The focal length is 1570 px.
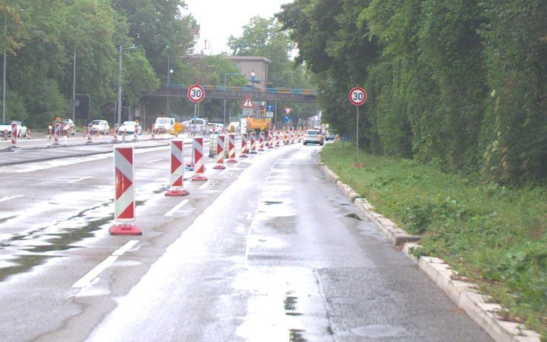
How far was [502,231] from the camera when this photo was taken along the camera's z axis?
61.7ft

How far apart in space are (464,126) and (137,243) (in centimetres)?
2122

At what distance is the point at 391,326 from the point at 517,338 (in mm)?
1788

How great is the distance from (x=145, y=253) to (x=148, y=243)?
1.85 m

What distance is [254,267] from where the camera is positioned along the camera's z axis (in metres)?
17.4

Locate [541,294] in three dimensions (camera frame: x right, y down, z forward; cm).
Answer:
(220, 101, 1288)

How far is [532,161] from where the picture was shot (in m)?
32.4

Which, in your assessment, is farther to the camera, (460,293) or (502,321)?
(460,293)

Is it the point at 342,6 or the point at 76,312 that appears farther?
the point at 342,6

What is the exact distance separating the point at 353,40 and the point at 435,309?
194ft

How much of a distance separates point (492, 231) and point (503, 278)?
4.36 meters

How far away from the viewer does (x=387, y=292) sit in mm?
15206

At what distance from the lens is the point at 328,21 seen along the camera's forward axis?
75.7 meters

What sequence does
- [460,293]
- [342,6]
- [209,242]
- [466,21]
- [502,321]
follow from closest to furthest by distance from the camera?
[502,321], [460,293], [209,242], [466,21], [342,6]

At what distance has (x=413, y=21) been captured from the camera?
39598mm

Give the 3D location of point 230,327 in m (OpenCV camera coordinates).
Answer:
(-0.34, 1.21, 12.25)

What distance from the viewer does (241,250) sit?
766 inches

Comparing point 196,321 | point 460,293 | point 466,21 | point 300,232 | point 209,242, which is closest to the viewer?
point 196,321

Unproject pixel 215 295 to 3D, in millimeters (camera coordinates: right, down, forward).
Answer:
(-534, 1145, 14537)

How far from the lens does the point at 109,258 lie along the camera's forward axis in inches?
712

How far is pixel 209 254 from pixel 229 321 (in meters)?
6.27

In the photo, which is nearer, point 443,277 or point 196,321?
point 196,321

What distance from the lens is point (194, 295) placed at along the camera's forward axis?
14.7 metres
